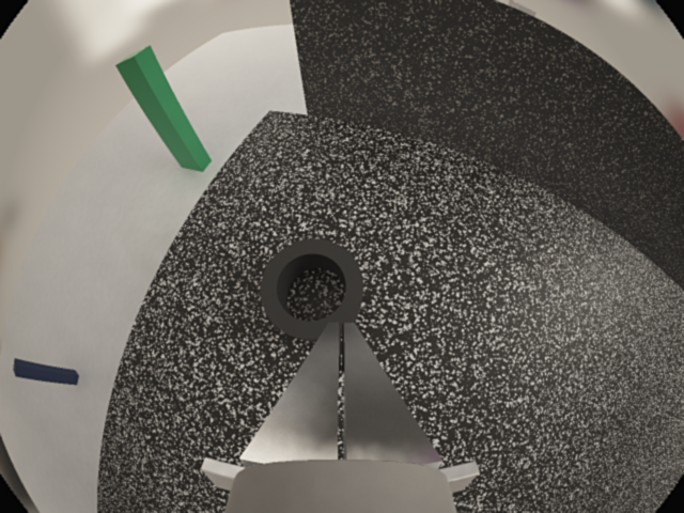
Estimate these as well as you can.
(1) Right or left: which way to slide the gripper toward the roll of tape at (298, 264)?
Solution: Left.
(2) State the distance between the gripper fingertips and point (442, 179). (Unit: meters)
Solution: ~0.324 meters.
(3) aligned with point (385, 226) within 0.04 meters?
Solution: No.
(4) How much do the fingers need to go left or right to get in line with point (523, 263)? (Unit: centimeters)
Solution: Right by 27.8 centimeters.
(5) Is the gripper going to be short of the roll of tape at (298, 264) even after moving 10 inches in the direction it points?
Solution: No.
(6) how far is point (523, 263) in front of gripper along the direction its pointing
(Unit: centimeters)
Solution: ~15.6 centimeters.
